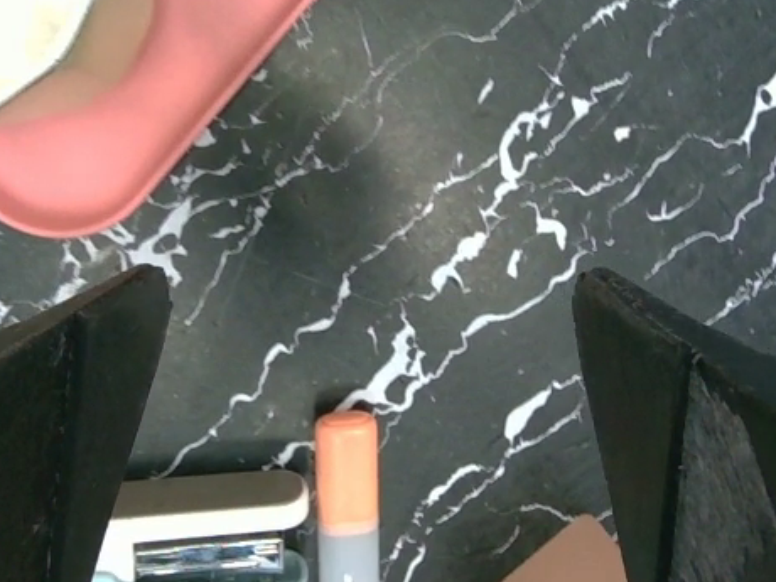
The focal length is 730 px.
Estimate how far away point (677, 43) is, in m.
0.294
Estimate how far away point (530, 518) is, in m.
0.309
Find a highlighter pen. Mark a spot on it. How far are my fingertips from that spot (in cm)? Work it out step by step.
Where the fingertips would meet: at (365, 281), depth ≈ 14.9 cm
Highlighter pen: at (346, 431), depth ≈ 27.2 cm
Ahead = object depth − fingertip depth = 27.2 − 14.9 = 12.3 cm
Right of the fingertips ≈ -1.4 cm
Down from the fingertips ≈ 7.0 cm
Distance = √(ahead² + right² + down²) = √(12.3² + (-1.4)² + 7.0²) = 14.2 cm
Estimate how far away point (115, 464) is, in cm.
12.3
